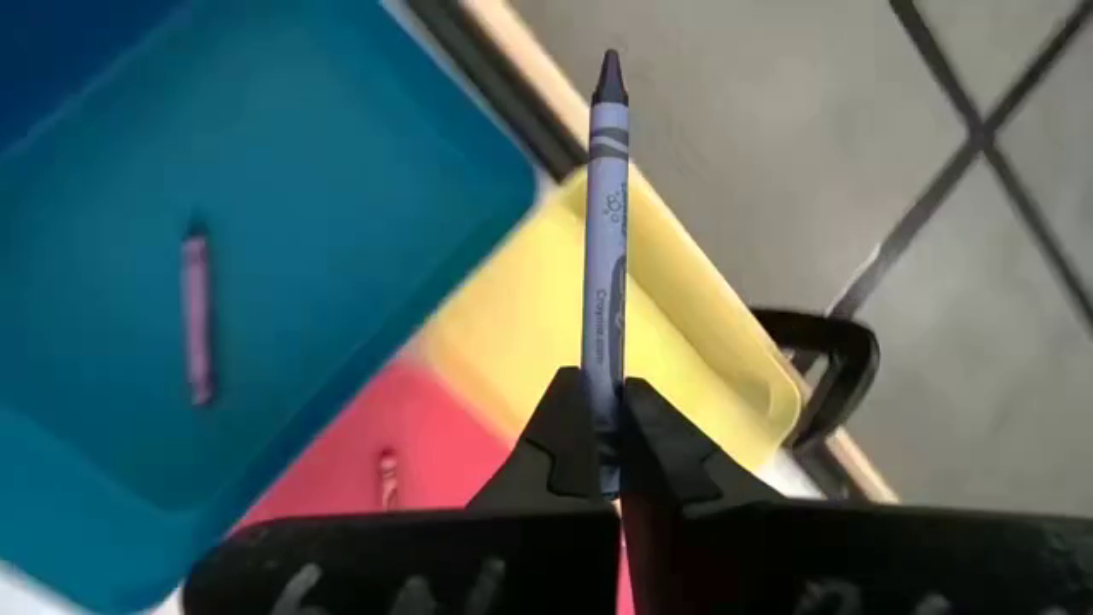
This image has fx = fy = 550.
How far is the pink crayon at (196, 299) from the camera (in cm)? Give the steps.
True size ~ 8.6 cm
Endpoints: (194, 224), (200, 403)
Size in pixels = sqrt((200 - 194)**2 + (403 - 224)**2) = 179 px
Distance = focal length * true size / size in pixels = 550 * 8.6 / 179 = 26.4 cm
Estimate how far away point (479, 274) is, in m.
0.305
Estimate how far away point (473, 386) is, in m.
0.311
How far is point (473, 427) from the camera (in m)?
0.316
